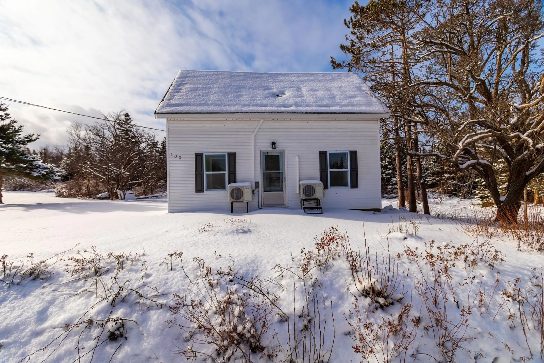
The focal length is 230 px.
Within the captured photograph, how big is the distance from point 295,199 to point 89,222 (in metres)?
6.24

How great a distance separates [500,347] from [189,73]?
11534 mm

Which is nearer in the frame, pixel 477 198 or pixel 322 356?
pixel 322 356

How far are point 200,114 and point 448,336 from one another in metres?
7.92

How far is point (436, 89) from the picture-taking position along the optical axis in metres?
7.48

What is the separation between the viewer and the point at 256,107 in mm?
8227

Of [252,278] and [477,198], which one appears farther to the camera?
[477,198]

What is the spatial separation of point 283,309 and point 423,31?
853 cm

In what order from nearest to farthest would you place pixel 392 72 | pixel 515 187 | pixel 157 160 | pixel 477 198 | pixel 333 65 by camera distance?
pixel 515 187 < pixel 392 72 < pixel 333 65 < pixel 477 198 < pixel 157 160

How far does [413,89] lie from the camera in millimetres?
7566

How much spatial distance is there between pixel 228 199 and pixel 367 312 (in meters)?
6.15

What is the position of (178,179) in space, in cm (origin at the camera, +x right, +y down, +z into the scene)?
(-329, -7, 823)

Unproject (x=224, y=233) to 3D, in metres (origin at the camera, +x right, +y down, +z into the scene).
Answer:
(-0.98, 1.08, 4.86)

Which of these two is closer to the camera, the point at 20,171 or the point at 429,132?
the point at 429,132

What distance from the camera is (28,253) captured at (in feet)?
12.7

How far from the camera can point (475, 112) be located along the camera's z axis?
256 inches

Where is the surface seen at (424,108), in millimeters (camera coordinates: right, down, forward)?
(5225, -2504, 8039)

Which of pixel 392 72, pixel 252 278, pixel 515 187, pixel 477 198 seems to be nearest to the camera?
pixel 252 278

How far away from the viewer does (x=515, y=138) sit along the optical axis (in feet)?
18.5

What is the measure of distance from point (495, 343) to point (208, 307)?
3.28 meters

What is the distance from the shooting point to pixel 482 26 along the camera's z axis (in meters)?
6.59

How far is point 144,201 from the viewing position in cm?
1454

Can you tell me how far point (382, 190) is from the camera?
25156mm
